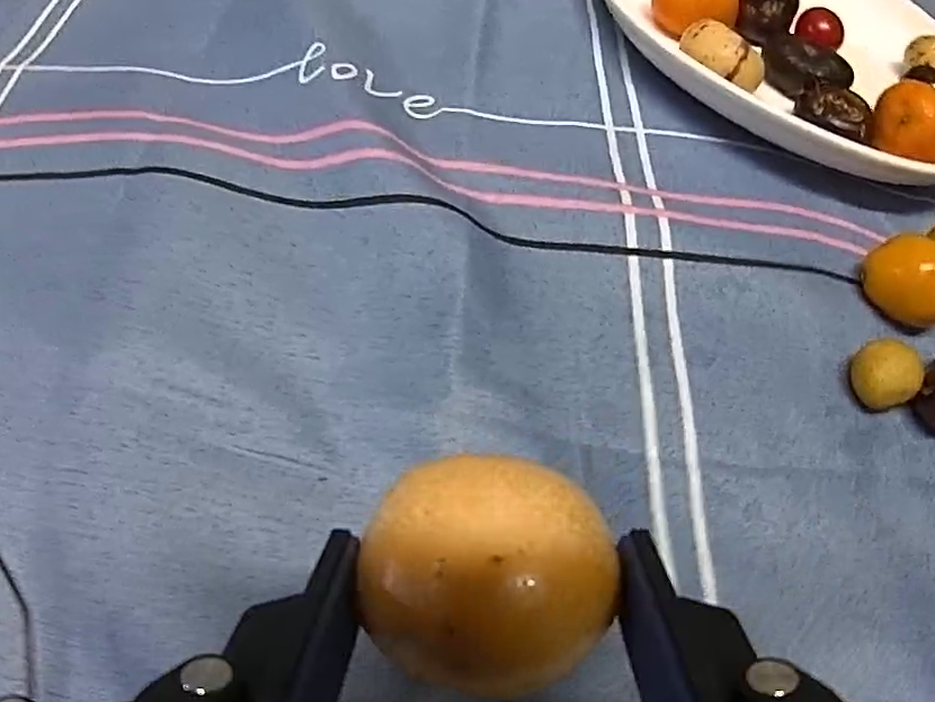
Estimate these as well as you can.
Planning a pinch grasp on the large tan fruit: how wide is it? Approx. 1.7 inches
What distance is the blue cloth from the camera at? Approx. 8.3 inches
